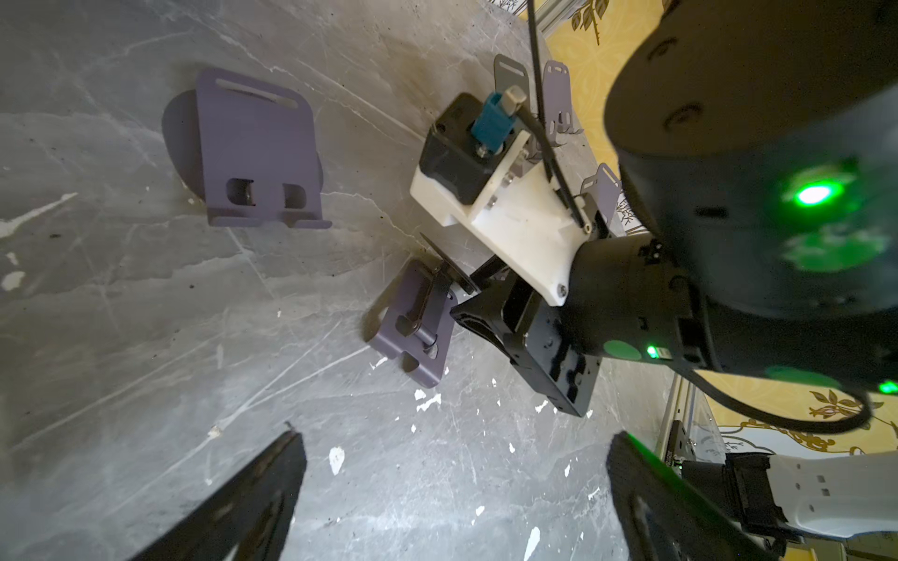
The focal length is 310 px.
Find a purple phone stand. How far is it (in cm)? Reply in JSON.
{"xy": [263, 178], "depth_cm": 17.8}
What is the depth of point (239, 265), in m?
0.175
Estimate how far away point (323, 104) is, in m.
0.243
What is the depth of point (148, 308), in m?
0.145
